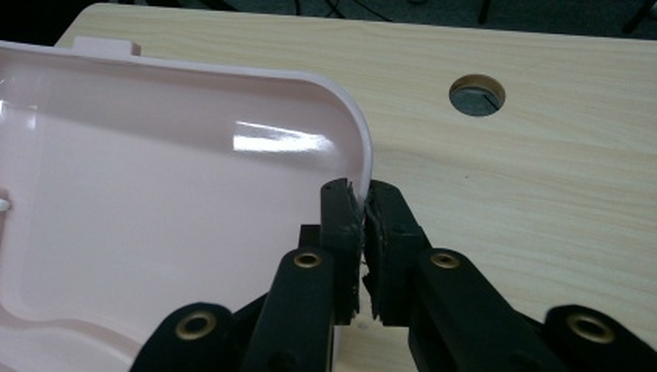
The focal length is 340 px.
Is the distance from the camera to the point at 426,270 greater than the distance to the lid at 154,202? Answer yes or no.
No.
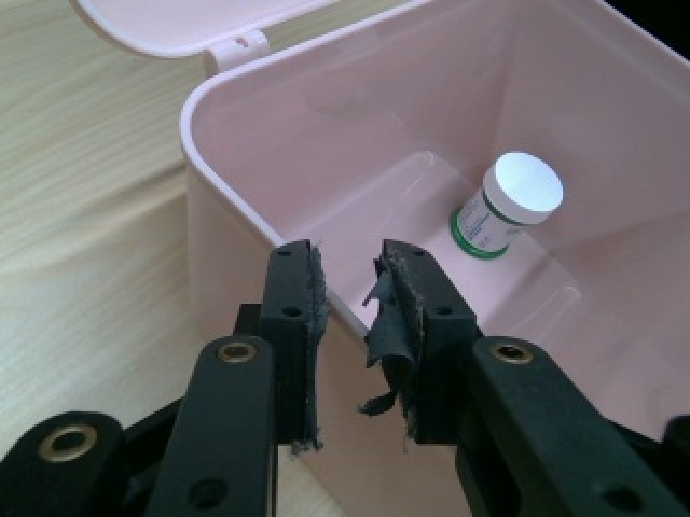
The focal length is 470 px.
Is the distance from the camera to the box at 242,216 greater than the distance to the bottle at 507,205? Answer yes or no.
No.
